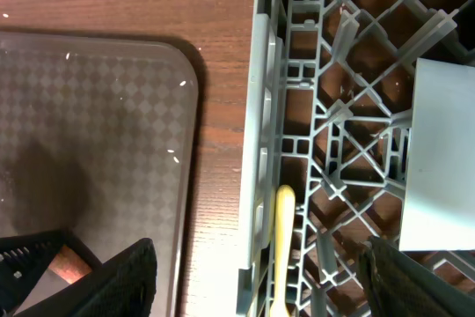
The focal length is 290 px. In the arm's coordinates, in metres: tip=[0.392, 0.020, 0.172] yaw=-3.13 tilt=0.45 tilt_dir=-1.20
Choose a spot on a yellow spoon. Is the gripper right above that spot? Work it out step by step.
Yellow spoon: at (285, 194)
Where the gripper would land: (285, 197)
Error right in the image ≈ 0.000 m
Error up in the image ≈ 0.003 m
Image right, in the arm's axes = (cos(yaw), sin(yaw)) = (cos(-3.13), sin(-3.13)) = (-1.000, -0.012)
Image up, in the arm's axes = (-sin(yaw), cos(yaw)) = (0.012, -1.000)
Move = error right · image right + error up · image up = 0.000 · (-1.000, -0.012) + 0.003 · (0.012, -1.000) = (0.000, -0.003) m
Target = tip + move = (0.392, 0.020) + (0.000, -0.003) = (0.392, 0.017) m
Length of the move = √(0.000² + (-0.003)²) = 0.003 m
Lined up (within 0.02 m)? 0.003 < 0.02, so yes
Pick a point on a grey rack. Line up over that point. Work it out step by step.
Grey rack: at (279, 76)
Where the gripper would land: (285, 197)
Error right in the image ≈ -0.003 m
Error up in the image ≈ 0.097 m
Image right, in the arm's axes = (cos(yaw), sin(yaw)) = (cos(-3.13), sin(-3.13)) = (-1.000, -0.012)
Image up, in the arm's axes = (-sin(yaw), cos(yaw)) = (0.012, -1.000)
Move = error right · image right + error up · image up = -0.003 · (-1.000, -0.012) + 0.097 · (0.012, -1.000) = (0.004, -0.097) m
Target = tip + move = (0.392, 0.020) + (0.004, -0.097) = (0.396, -0.077) m
Length of the move = √(0.004² + (-0.097)²) = 0.097 m
Already lined up (within 0.02 m)? 0.097 ≥ 0.02, so no
